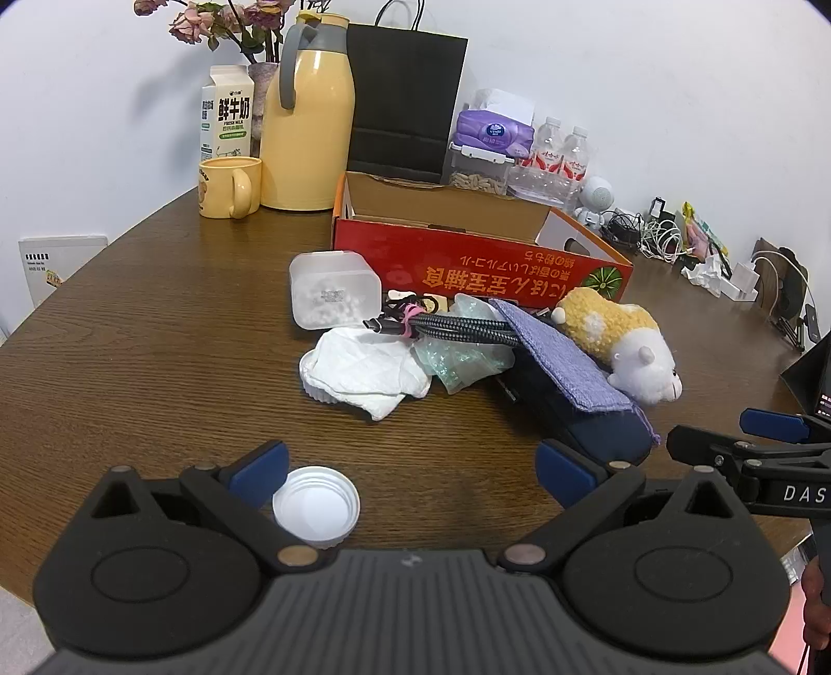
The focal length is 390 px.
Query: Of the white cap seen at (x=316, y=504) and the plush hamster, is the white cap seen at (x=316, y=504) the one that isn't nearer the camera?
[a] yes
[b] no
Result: b
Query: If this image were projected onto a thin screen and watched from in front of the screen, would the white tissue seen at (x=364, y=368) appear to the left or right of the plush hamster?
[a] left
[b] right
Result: a
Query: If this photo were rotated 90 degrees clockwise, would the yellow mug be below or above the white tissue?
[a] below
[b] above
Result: b
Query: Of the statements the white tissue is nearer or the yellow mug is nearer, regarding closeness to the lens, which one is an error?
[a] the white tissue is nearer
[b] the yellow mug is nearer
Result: b
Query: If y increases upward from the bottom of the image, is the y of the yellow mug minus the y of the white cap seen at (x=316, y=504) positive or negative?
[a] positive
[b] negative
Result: a
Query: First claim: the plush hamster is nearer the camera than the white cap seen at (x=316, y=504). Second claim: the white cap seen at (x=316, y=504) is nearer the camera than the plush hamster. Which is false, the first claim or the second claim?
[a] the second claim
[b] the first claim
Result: b
